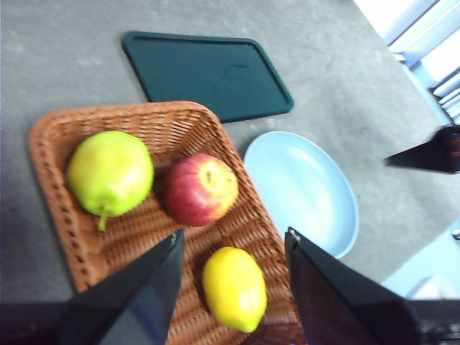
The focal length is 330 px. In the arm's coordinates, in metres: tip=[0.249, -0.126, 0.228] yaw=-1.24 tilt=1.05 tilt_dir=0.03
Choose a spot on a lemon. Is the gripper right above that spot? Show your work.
Lemon: at (233, 283)
Where the gripper would land: (122, 331)
Offset right in the image ≈ 0.080 m
Offset up in the image ≈ 0.035 m
Image right, in the arm's axes = (cos(yaw), sin(yaw)) = (cos(-1.24), sin(-1.24)) = (0.325, -0.946)
Image up, in the arm's axes = (-sin(yaw), cos(yaw)) = (0.946, 0.325)
Move = offset right × image right + offset up × image up = 0.080 × (0.325, -0.946) + 0.035 × (0.946, 0.325) = (0.059, -0.064) m
New position = tip + move = (0.249, -0.126) + (0.059, -0.064) = (0.308, -0.190) m
Distance to move = √(0.059² + (-0.064)²) = 0.087 m
Lined up (within 0.02 m)? 0.087 ≥ 0.02, so no
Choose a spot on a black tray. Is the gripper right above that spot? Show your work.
Black tray: at (227, 75)
Where the gripper would land: (122, 331)
Offset right in the image ≈ 0.091 m
Offset up in the image ≈ 0.389 m
Image right, in the arm's axes = (cos(yaw), sin(yaw)) = (cos(-1.24), sin(-1.24)) = (0.325, -0.946)
Image up, in the arm's axes = (-sin(yaw), cos(yaw)) = (0.946, 0.325)
Move = offset right × image right + offset up × image up = 0.091 × (0.325, -0.946) + 0.389 × (0.946, 0.325) = (0.398, 0.040) m
New position = tip + move = (0.249, -0.126) + (0.398, 0.040) = (0.647, -0.086) m
Distance to move = √(0.398² + 0.040²) = 0.400 m
Lined up (within 0.02 m)? 0.400 ≥ 0.02, so no
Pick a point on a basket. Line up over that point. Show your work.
Basket: at (176, 129)
Where the gripper would land: (122, 331)
Offset right in the image ≈ 0.013 m
Offset up in the image ≈ 0.212 m
Image right, in the arm's axes = (cos(yaw), sin(yaw)) = (cos(-1.24), sin(-1.24)) = (0.325, -0.946)
Image up, in the arm's axes = (-sin(yaw), cos(yaw)) = (0.946, 0.325)
Move = offset right × image right + offset up × image up = 0.013 × (0.325, -0.946) + 0.212 × (0.946, 0.325) = (0.205, 0.057) m
New position = tip + move = (0.249, -0.126) + (0.205, 0.057) = (0.454, -0.069) m
Distance to move = √(0.205² + 0.057²) = 0.213 m
Lined up to begin with (within 0.02 m)? 0.213 ≥ 0.02, so no
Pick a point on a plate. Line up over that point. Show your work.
Plate: at (304, 190)
Where the gripper would land: (122, 331)
Offset right in the image ≈ 0.230 m
Offset up in the image ≈ 0.210 m
Image right, in the arm's axes = (cos(yaw), sin(yaw)) = (cos(-1.24), sin(-1.24)) = (0.325, -0.946)
Image up, in the arm's axes = (-sin(yaw), cos(yaw)) = (0.946, 0.325)
Move = offset right × image right + offset up × image up = 0.230 × (0.325, -0.946) + 0.210 × (0.946, 0.325) = (0.273, -0.149) m
New position = tip + move = (0.249, -0.126) + (0.273, -0.149) = (0.522, -0.275) m
Distance to move = √(0.273² + (-0.149)²) = 0.311 m
Lined up to begin with (within 0.02 m)? 0.311 ≥ 0.02, so no
